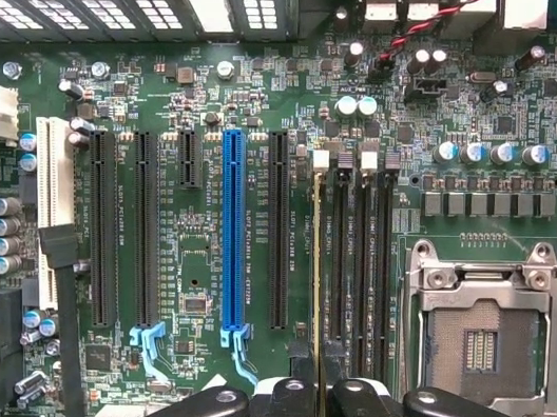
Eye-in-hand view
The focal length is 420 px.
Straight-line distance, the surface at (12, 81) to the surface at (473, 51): 216mm.
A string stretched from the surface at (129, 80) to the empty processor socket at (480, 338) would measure 204mm.
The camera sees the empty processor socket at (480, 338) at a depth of 188mm.
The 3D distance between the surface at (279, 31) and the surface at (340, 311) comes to 129mm.
